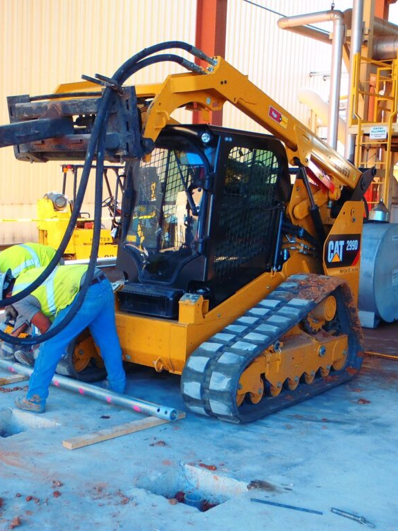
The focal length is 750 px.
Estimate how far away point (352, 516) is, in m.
4.400
